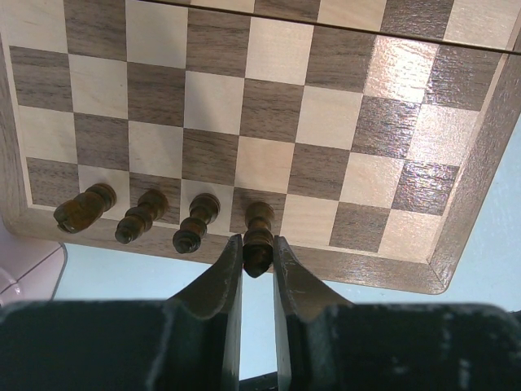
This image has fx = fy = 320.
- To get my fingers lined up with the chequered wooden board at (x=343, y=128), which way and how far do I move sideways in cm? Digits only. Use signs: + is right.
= +4.4
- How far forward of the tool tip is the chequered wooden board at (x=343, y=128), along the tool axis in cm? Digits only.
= 5.3
